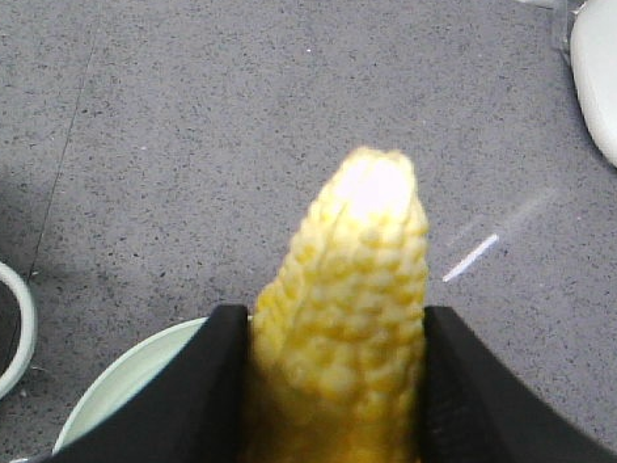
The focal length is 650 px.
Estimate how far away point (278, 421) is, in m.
0.11
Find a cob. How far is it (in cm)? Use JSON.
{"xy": [334, 366], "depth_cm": 10.2}
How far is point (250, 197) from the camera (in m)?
0.47
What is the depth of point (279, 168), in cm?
48.5
